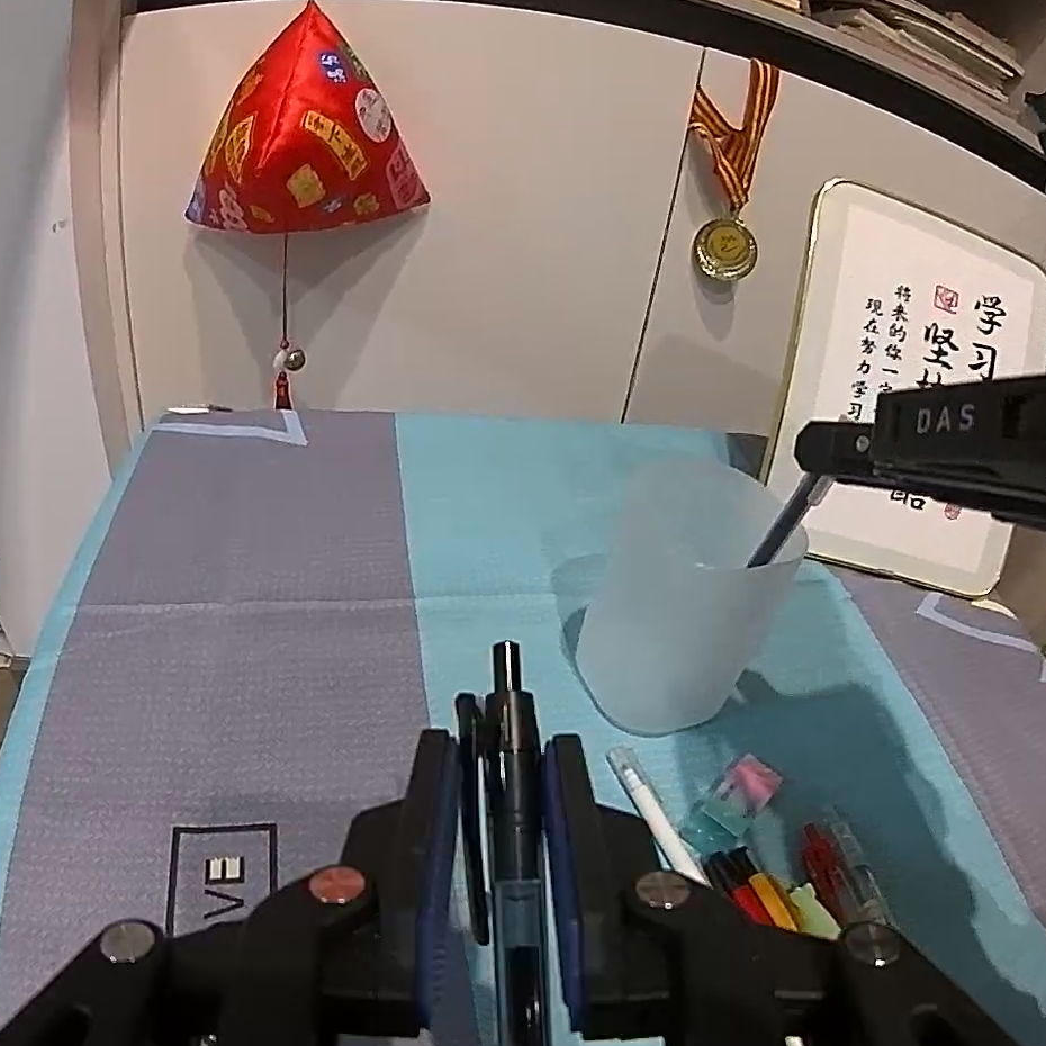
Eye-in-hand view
(1) What is the length of the translucent cup at x=675, y=623 at its widest or tallest, whichever is longer?
Solution: 4.6 in
(2) Is it the red ornament at x=309, y=140 or the eraser at x=746, y=780 that's closer to the camera?
Solution: the eraser
(3) The table at x=236, y=578 or the dark blue pen at x=514, y=859, which one's closer?
Solution: the dark blue pen
